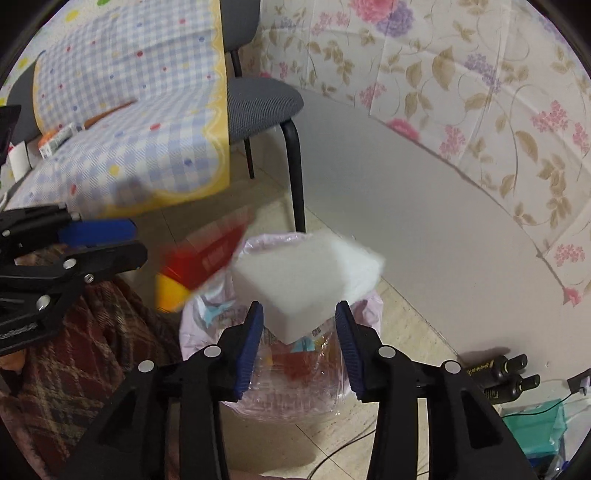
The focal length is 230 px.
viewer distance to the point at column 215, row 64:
37.7 cm
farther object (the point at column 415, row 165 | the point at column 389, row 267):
the point at column 389, row 267
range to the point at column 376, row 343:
8.4 cm
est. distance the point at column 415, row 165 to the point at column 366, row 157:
12.6 cm
